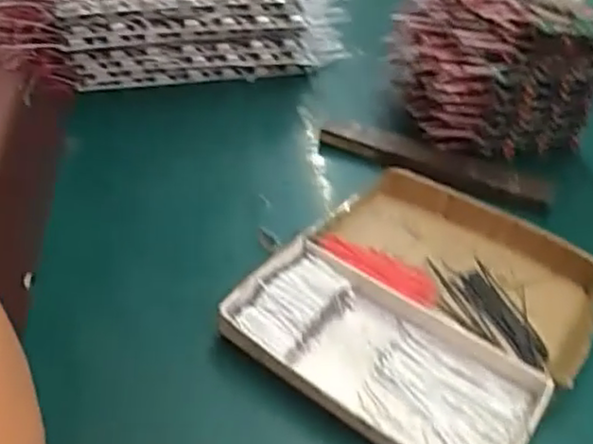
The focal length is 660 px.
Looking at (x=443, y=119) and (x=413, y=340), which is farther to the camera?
(x=443, y=119)

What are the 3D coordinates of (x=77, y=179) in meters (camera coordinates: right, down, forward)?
(-0.183, -0.036, 0.550)

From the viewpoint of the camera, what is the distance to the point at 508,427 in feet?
1.270

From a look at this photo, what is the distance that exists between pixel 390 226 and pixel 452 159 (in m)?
0.110

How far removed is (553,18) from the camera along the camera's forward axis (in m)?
0.491

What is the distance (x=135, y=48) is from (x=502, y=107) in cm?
34.7

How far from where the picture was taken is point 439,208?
20.16 inches

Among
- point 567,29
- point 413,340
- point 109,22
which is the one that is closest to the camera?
point 413,340

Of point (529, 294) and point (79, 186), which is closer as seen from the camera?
point (529, 294)

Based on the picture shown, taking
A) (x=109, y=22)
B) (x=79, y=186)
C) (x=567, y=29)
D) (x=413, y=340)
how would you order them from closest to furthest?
1. (x=413, y=340)
2. (x=567, y=29)
3. (x=79, y=186)
4. (x=109, y=22)

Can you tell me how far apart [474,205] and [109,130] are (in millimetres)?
332

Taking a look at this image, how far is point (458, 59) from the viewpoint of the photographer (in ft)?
1.727

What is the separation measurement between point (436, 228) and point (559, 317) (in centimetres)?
10.9

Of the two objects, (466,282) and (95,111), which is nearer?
(466,282)

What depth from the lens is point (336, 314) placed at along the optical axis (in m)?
0.441

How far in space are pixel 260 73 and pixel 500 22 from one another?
10.63 inches

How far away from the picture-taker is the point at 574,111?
1.896 ft

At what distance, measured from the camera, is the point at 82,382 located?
1.425ft

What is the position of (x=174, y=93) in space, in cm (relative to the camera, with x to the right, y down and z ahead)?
(-12.3, -13.1, 66.1)

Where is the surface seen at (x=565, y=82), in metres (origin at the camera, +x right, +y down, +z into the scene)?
(0.223, -0.116, 0.542)

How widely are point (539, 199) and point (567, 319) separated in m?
0.130

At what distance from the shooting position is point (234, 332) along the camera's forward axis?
418 mm

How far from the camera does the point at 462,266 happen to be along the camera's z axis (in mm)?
476
